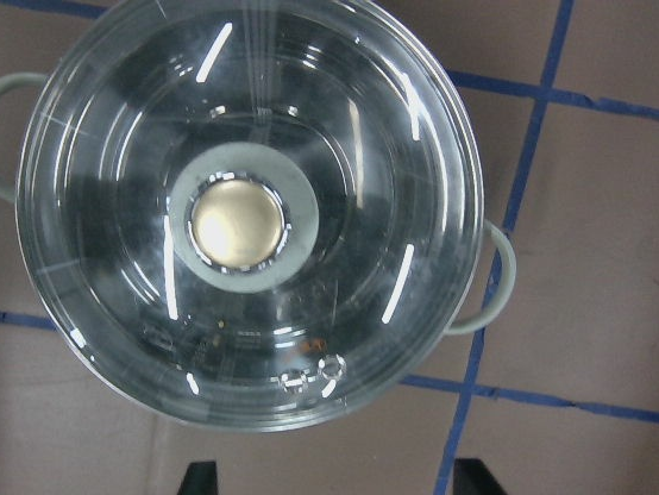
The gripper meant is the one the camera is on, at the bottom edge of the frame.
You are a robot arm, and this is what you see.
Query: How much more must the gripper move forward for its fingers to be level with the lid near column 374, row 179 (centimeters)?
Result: Roughly 16.0 centimeters
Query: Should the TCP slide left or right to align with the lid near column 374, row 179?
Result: Right
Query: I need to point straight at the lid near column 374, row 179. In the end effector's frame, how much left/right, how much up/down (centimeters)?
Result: 3.3 centimeters to the right, 10.0 centimeters up
